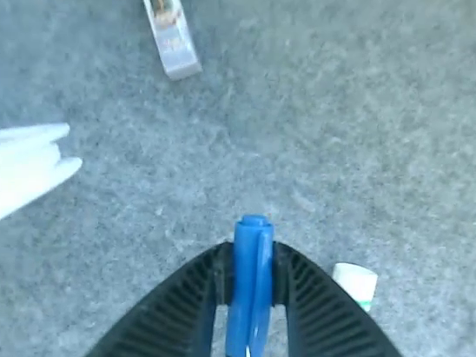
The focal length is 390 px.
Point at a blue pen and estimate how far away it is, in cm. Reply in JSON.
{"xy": [252, 291], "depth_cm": 12.2}
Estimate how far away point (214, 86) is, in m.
0.193
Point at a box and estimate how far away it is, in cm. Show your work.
Pixel: (167, 24)
Edges: (151, 26), (185, 16)
Apparent span = √((185 − 151)² + (26 − 16)²) = 35 px
Real span ≈ 1.7 cm
Distance from the camera = focal length × real span ÷ apparent span = 390 × 1.7 ÷ 35 = 18.9 cm
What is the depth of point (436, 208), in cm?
19.1
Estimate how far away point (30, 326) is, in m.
0.196
